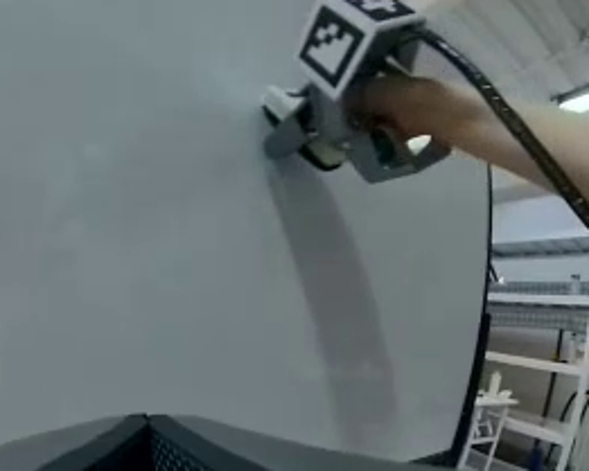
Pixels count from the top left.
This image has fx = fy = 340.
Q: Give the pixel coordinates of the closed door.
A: can't see any closed door
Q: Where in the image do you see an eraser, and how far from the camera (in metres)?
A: (287, 118), 0.352 metres
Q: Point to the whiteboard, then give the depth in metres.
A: (66, 194), 0.254 metres
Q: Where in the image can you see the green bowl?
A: not visible
